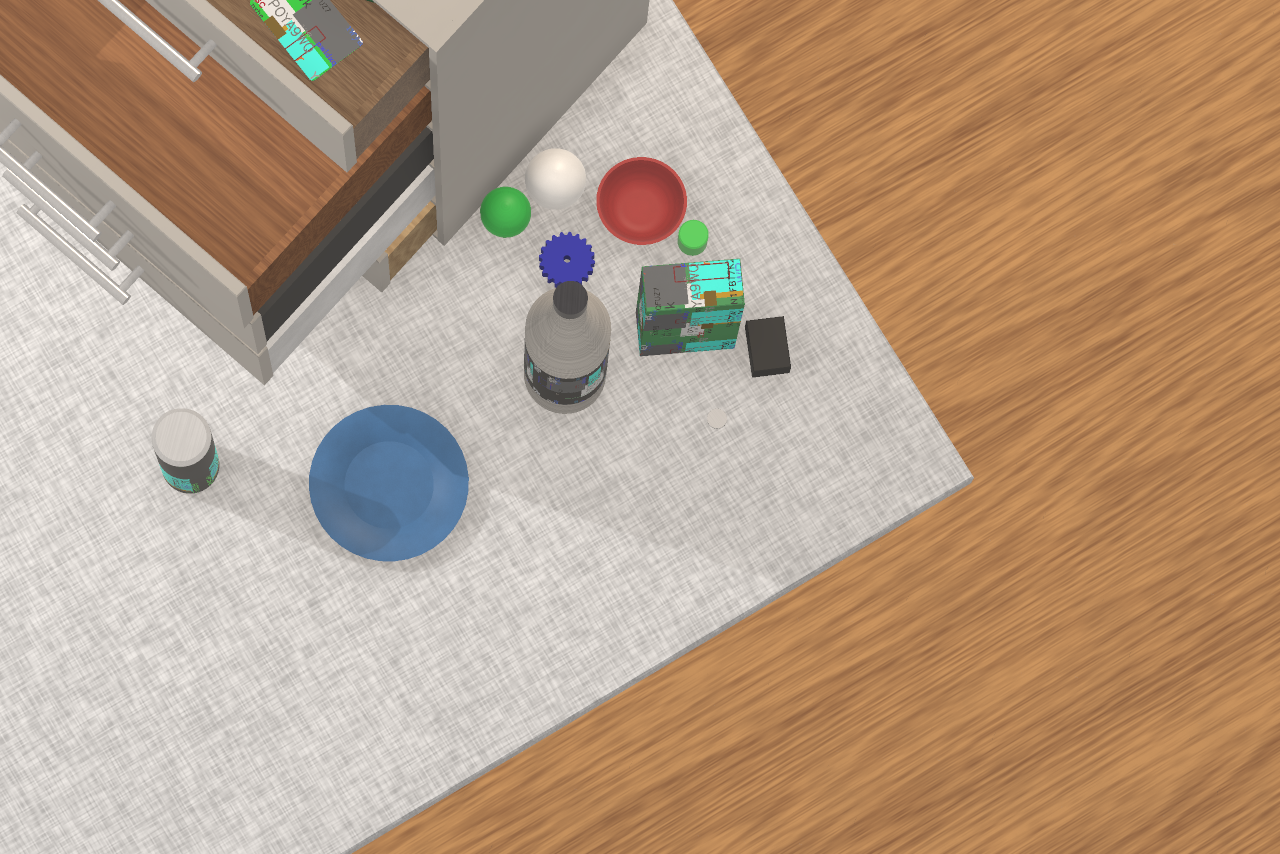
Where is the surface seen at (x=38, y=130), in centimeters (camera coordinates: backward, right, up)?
(-378.7, -49.4, 24.4)

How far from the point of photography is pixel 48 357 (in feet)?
13.898

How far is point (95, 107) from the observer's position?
388.8cm

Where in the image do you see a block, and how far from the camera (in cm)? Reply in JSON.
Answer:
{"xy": [767, 346], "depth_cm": 423.3}

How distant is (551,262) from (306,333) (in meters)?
0.272

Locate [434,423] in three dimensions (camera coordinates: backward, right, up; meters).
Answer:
(-4.220, -0.188, 0.003)

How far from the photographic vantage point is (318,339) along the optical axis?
4247mm

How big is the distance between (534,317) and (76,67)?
462mm

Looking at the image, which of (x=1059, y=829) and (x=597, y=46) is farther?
(x=1059, y=829)

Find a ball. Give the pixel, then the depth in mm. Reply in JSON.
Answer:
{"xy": [505, 212], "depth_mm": 4230}

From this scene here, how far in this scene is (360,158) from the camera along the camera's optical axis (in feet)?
12.446

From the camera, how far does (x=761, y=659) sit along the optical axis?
16.486ft

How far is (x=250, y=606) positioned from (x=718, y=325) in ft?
1.631

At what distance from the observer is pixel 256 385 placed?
4.237m

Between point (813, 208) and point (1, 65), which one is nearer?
point (1, 65)

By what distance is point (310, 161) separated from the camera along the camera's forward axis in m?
3.885

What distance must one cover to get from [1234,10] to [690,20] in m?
0.614

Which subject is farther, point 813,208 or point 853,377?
point 813,208

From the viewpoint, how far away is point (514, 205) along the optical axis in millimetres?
4232
